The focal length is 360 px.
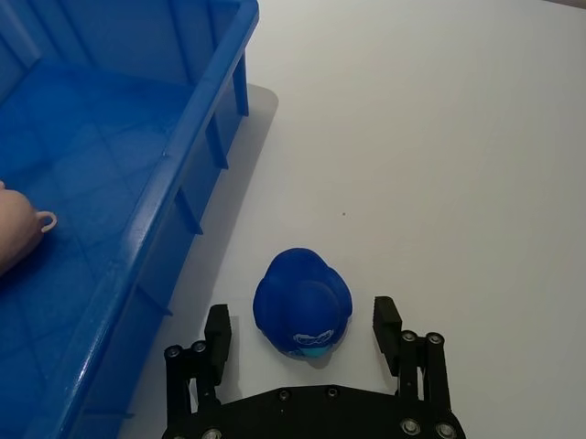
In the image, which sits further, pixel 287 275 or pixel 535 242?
pixel 535 242

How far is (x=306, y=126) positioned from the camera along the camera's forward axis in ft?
0.83

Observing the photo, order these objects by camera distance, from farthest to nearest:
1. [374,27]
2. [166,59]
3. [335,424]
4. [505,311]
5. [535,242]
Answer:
[374,27] → [166,59] → [535,242] → [505,311] → [335,424]

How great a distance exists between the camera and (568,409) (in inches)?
6.85

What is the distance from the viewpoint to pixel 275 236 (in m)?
0.21

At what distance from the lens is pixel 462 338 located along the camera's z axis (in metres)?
0.19

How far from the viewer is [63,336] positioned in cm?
17.6

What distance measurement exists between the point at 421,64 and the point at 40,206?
0.29m

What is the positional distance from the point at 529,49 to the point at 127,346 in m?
0.37

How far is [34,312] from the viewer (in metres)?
0.18

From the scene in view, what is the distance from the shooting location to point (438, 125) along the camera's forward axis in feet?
0.85

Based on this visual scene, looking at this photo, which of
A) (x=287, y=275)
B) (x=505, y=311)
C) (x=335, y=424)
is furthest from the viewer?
(x=505, y=311)

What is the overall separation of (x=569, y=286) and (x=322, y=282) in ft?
0.50

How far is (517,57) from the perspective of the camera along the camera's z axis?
30.1cm

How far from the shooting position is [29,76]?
0.25 metres

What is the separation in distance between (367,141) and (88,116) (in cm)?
19.1

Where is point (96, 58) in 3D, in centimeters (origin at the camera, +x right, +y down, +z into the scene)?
(-13.7, -11.5, 25.2)

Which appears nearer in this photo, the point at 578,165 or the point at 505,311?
the point at 505,311

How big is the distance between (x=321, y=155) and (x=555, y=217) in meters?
0.15

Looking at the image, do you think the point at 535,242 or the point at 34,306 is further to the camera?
the point at 535,242

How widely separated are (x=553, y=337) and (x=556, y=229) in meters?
0.07

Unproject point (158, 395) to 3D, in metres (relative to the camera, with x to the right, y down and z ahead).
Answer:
(-0.061, 0.082, 0.167)

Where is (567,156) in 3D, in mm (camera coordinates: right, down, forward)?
(196, -45, 253)
